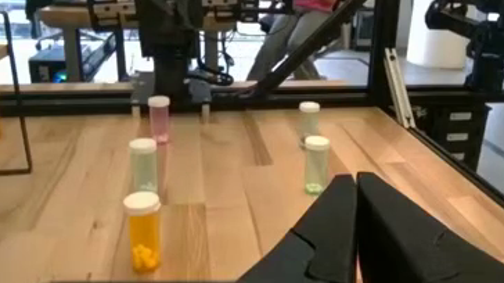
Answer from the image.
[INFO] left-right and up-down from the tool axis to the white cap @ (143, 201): left 14.3 centimetres and down 12.8 centimetres
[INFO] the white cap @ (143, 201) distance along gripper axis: 20.9 centimetres
